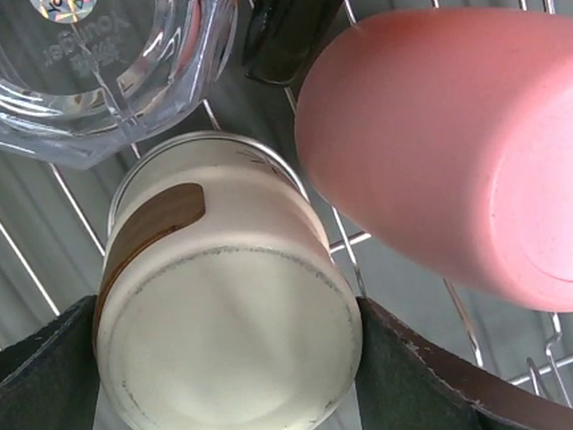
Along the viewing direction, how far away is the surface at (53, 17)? About 0.096 m from the camera.
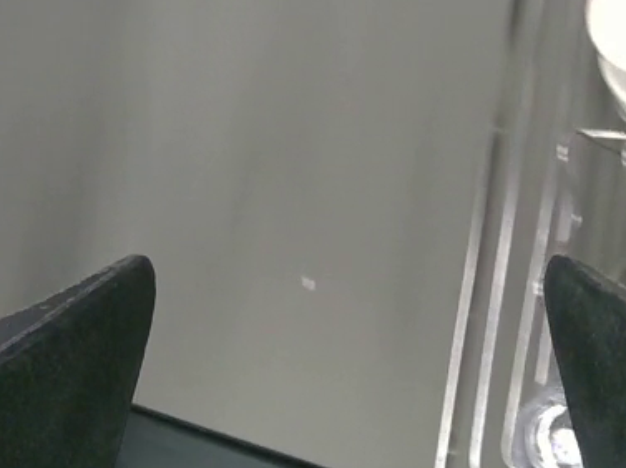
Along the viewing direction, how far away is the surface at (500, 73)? About 0.395 m from the camera.
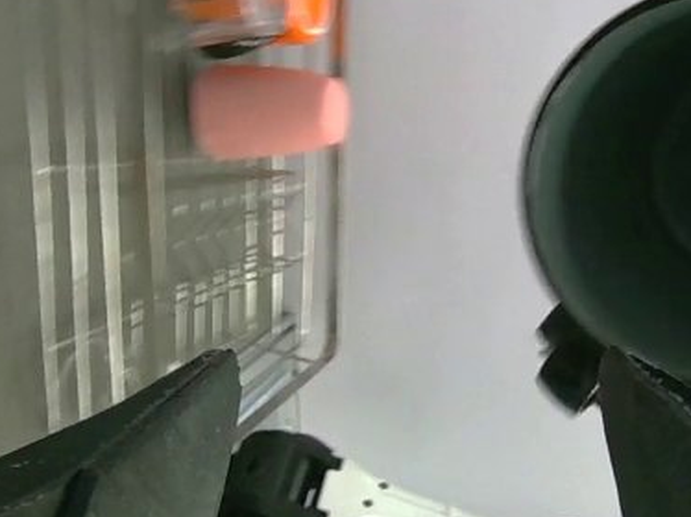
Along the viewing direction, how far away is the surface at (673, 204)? About 0.222 m from the camera.
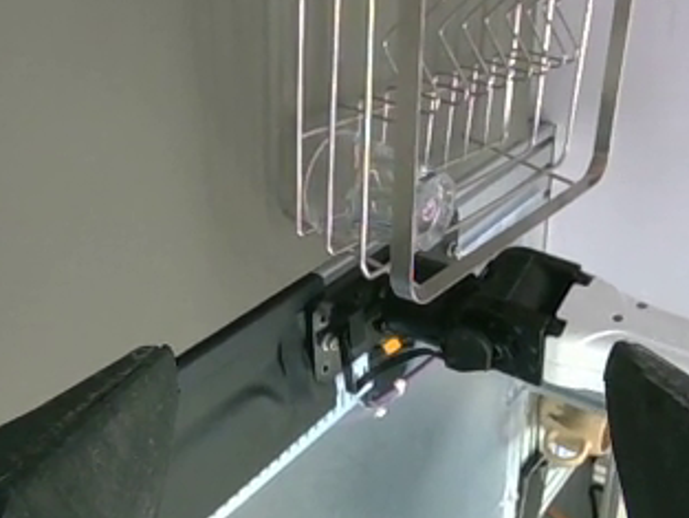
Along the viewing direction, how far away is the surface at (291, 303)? About 0.572 m from the camera.
